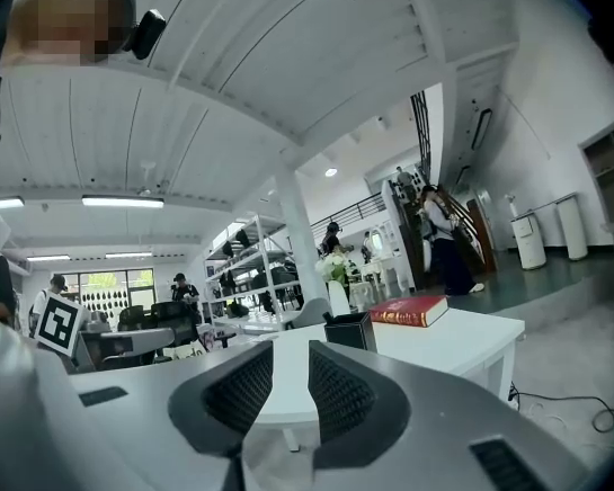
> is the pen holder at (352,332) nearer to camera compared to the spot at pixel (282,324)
Yes
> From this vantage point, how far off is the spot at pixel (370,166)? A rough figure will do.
The depth is 6.9 m.
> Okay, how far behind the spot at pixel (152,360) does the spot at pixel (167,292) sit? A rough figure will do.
4.2 m, approximately.
